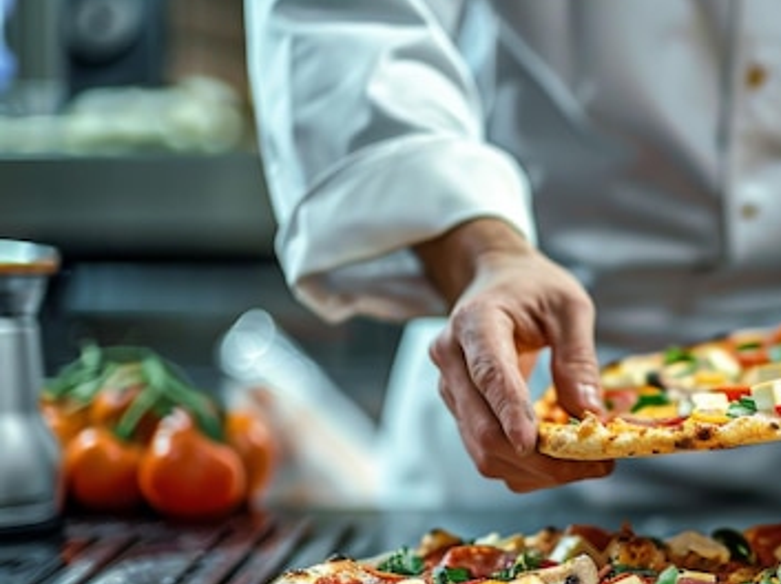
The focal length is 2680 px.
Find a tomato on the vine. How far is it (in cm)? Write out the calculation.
Location: (191, 472)
Opposite edges: (153, 441), (237, 507)
Size in the image = √((237 − 153)² + (507 − 441)²) = 107 px
True size ≈ 5.2 cm
Depth = focal length × true size / size in the image = 2680 × 5.2 / 107 = 130.2 cm
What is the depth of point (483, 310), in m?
1.066
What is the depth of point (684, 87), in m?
1.342
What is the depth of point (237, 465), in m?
1.332
